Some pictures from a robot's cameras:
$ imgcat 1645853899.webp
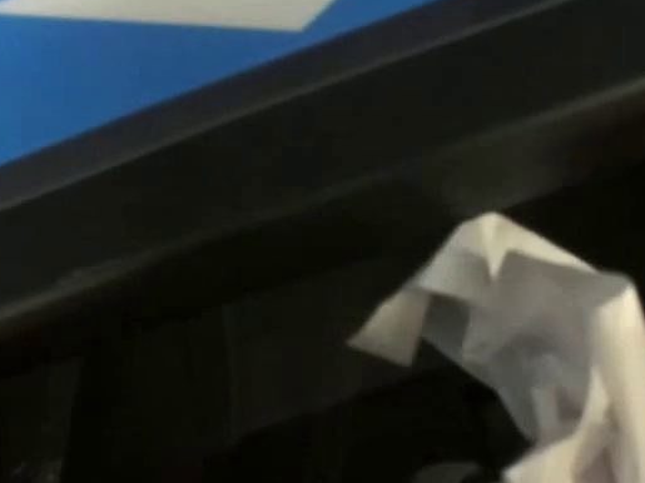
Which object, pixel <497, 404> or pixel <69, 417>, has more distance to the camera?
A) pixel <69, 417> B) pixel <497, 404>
A
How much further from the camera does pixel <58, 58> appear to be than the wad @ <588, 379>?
21 millimeters
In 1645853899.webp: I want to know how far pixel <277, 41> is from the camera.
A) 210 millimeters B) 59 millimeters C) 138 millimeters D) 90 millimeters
C
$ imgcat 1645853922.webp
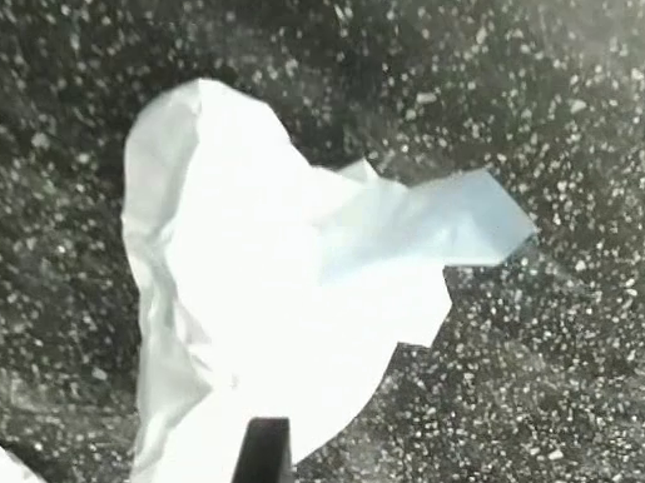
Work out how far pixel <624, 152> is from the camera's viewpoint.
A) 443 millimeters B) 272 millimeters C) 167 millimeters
B
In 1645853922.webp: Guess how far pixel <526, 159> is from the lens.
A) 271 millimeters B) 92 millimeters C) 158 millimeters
A
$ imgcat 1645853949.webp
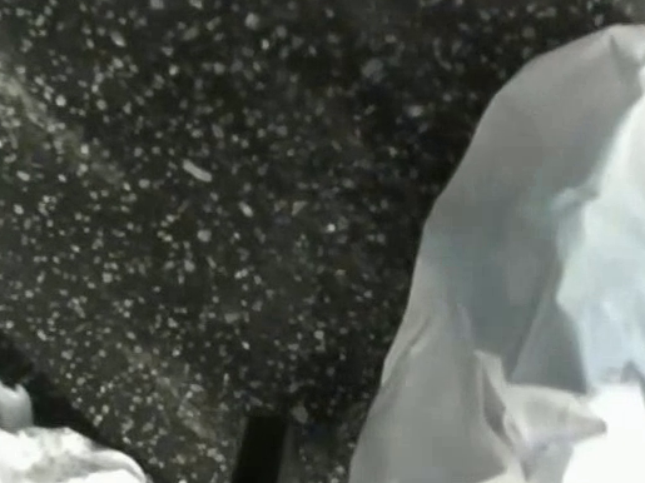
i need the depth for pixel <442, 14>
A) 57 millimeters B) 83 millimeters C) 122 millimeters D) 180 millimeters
D
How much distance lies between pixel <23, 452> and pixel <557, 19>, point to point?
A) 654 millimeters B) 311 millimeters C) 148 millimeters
C
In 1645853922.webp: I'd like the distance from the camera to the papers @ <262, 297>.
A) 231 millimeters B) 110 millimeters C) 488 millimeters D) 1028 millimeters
A
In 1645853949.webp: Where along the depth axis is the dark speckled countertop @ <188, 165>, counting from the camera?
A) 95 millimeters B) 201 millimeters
B
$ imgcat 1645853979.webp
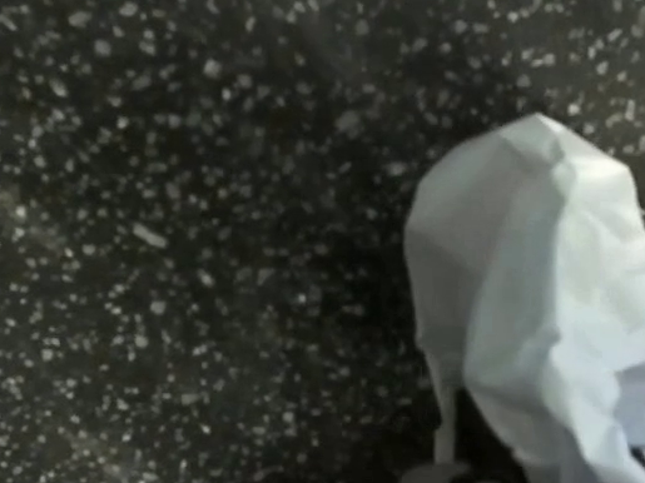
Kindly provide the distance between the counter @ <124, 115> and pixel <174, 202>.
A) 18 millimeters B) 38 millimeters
A
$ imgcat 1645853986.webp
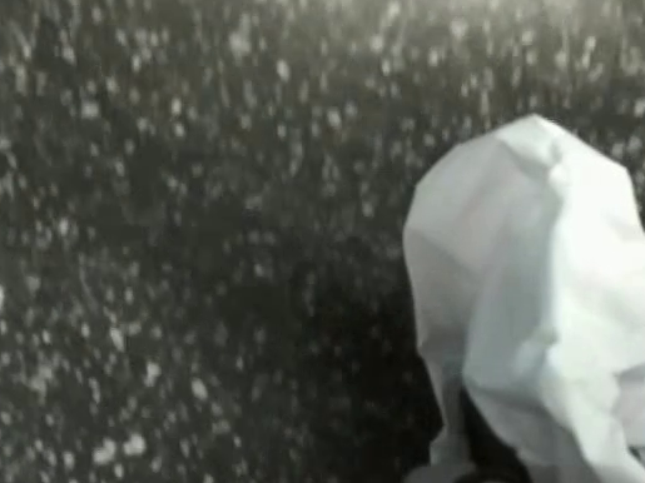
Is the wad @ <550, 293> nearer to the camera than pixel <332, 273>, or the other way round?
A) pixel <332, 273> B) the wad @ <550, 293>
B
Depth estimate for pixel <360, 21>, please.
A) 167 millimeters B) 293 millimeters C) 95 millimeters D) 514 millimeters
A
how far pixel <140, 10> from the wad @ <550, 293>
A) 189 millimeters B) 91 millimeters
B
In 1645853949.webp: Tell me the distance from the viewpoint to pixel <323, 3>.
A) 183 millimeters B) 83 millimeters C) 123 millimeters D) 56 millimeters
A
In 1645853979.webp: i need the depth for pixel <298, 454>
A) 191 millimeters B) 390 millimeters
A
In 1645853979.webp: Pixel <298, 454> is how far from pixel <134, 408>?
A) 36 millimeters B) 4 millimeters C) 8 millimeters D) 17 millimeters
A
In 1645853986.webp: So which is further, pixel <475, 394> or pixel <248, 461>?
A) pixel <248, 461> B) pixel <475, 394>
A
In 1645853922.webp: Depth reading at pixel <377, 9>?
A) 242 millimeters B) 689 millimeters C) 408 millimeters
A
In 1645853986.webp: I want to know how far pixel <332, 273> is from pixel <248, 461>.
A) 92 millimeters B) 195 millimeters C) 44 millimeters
C
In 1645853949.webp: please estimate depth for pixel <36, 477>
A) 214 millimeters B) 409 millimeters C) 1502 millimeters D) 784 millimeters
A
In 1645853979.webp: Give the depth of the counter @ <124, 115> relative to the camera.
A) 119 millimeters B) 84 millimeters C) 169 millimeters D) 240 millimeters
C
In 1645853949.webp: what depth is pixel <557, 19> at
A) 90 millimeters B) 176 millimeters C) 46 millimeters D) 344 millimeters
B
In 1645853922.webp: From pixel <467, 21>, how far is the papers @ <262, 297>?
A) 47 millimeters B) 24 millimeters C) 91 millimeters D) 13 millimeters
C
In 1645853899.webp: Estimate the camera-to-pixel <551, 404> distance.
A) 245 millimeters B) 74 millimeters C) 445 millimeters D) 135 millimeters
D
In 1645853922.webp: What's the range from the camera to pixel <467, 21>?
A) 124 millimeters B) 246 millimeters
B
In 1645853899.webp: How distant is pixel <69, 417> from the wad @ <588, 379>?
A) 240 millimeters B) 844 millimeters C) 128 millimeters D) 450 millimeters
A
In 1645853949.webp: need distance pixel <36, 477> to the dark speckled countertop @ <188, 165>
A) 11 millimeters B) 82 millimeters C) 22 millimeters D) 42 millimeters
B
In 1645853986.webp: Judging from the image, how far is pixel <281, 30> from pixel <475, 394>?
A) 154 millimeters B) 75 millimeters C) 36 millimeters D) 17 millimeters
B
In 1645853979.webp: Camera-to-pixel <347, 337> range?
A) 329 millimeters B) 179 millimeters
B
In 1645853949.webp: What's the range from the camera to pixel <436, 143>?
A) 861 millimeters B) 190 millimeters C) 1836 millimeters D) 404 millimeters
B
